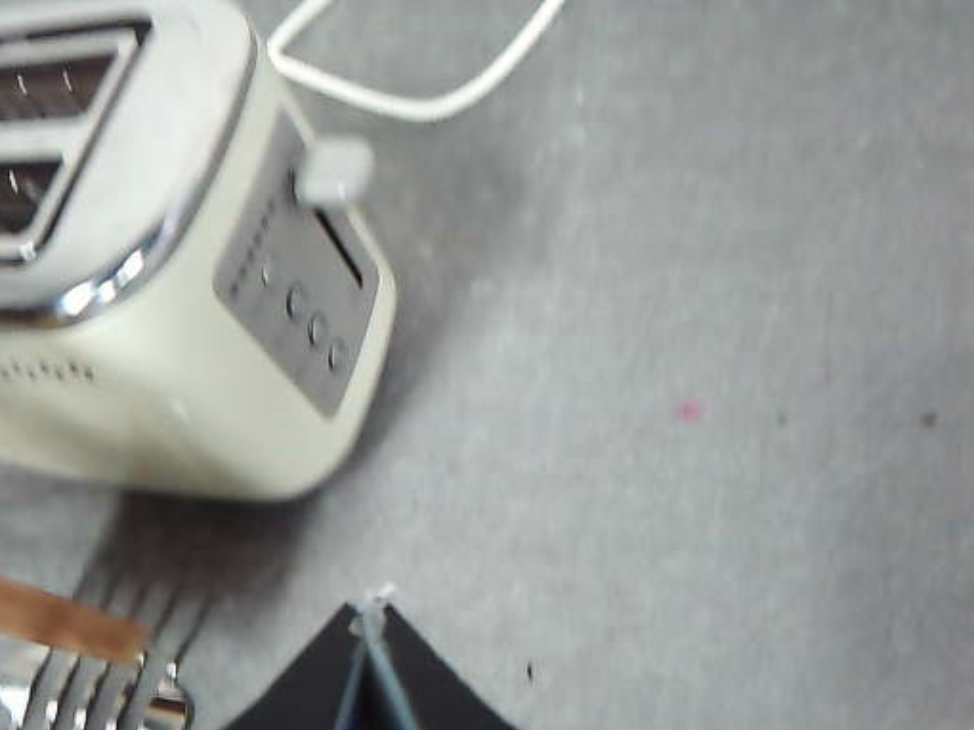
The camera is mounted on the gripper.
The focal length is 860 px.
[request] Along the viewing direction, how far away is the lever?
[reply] Estimated at 32.3 centimetres.
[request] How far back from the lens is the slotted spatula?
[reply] The camera is 42.5 centimetres from the slotted spatula.
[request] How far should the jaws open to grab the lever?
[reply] My estimate is 3.0 centimetres.
